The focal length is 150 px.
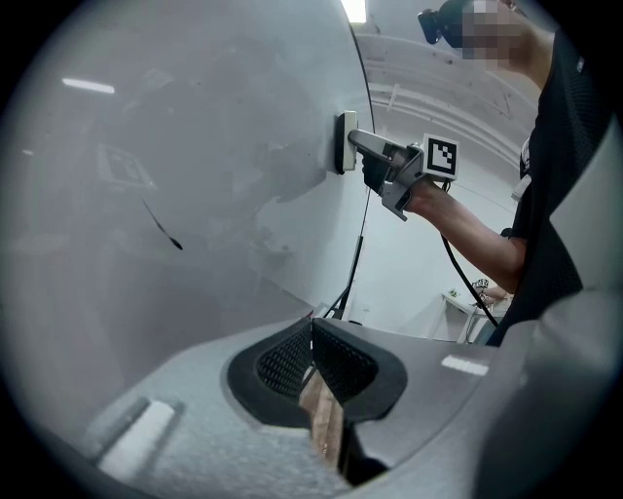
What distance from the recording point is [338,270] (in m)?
0.53

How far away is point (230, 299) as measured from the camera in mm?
129

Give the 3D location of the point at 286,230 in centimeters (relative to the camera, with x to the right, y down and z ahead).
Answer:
(-3.4, -2.2, 18.8)

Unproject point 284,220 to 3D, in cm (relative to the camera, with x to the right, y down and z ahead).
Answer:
(-3.4, -3.3, 17.8)

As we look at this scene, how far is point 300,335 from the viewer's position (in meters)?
0.09

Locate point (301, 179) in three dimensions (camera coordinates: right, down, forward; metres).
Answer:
(-0.015, -0.091, 0.186)

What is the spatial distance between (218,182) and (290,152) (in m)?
0.10

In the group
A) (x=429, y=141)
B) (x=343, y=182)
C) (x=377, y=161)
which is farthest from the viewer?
(x=343, y=182)

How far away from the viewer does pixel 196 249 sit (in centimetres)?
9.2

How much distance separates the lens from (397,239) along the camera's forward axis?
1634mm

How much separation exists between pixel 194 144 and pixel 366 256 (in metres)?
1.80

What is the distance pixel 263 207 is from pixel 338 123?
245mm

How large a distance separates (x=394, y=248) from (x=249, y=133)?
1864 mm

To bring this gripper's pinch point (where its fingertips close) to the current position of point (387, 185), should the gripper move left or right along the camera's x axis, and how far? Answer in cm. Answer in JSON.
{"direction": "right", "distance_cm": 13.2}

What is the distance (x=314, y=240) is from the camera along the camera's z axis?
272 millimetres

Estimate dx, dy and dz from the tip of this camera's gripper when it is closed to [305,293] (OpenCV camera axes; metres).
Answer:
(-0.023, 0.041, 0.181)

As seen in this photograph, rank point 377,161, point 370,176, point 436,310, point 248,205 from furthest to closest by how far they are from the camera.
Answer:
point 436,310
point 370,176
point 377,161
point 248,205

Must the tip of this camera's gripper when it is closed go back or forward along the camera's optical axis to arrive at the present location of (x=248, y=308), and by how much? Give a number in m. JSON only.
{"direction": "forward", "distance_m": 0.045}

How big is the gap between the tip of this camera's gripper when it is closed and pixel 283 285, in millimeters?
113

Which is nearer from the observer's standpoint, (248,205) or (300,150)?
(248,205)

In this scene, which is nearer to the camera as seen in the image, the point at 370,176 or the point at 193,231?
the point at 193,231

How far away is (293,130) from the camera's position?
14.5 centimetres

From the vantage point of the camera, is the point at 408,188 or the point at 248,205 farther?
the point at 408,188

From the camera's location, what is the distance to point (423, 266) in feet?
5.14

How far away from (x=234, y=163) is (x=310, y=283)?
0.25 m

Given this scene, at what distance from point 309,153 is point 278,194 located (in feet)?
0.27

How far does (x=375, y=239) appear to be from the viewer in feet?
5.53
